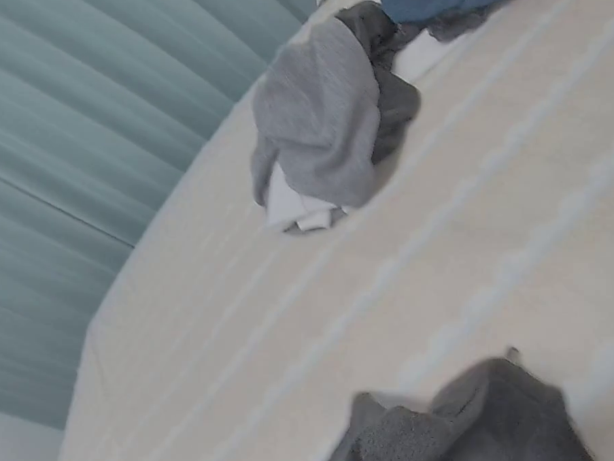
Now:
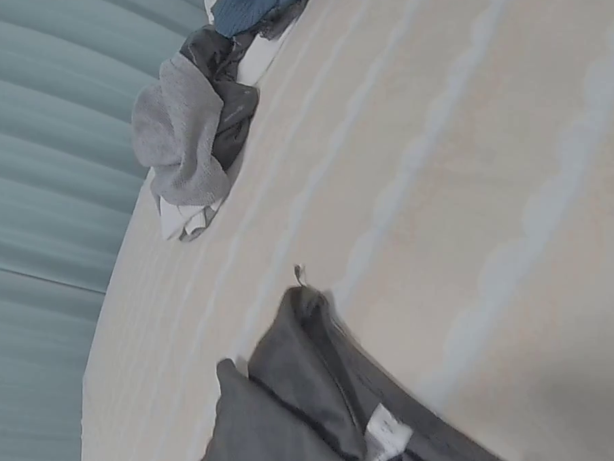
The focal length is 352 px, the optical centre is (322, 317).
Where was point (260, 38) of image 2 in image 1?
[428, 35]
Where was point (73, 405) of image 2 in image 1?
[69, 347]
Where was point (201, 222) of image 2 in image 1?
[324, 221]
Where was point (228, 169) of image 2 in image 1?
[375, 172]
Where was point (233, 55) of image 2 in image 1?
[393, 43]
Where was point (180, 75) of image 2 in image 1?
[342, 46]
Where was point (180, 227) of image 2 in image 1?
[293, 219]
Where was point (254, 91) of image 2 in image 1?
[415, 92]
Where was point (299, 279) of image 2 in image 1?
[511, 358]
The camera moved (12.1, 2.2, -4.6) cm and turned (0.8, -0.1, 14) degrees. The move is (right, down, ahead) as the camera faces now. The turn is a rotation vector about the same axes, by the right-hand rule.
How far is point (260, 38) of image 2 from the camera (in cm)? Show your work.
In image 1: (428, 35)
Lens distortion: too large to triangulate
Depth by eye ≈ 38.2 cm
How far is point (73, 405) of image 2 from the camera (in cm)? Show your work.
In image 1: (69, 347)
Lens distortion: too large to triangulate
Depth by eye ≈ 177.9 cm
